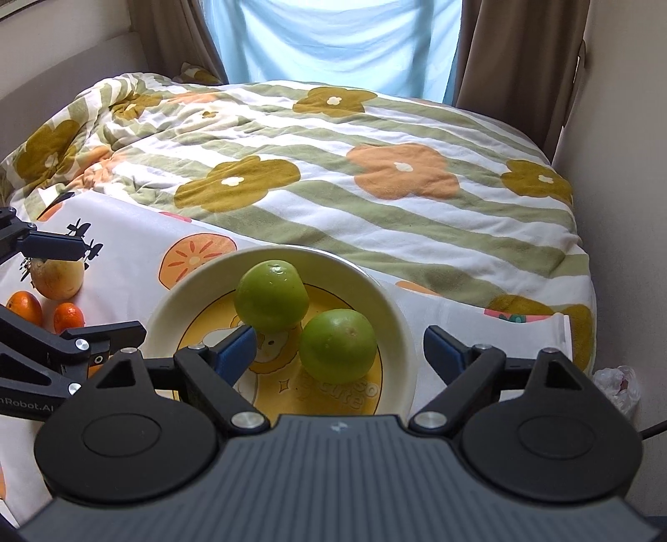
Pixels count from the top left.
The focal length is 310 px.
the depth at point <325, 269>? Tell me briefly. 257 millimeters from the camera.
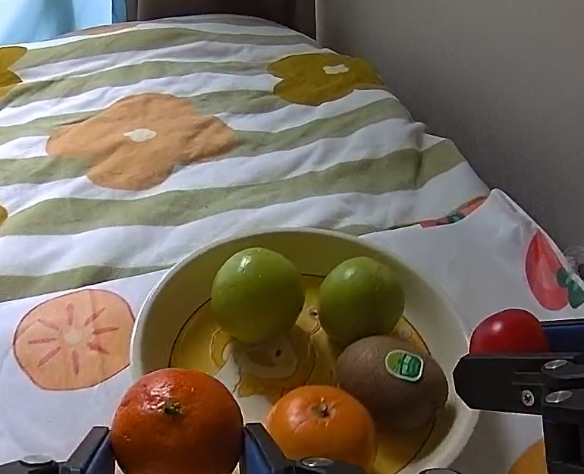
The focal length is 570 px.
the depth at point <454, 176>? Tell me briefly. 799 millimeters from the camera.
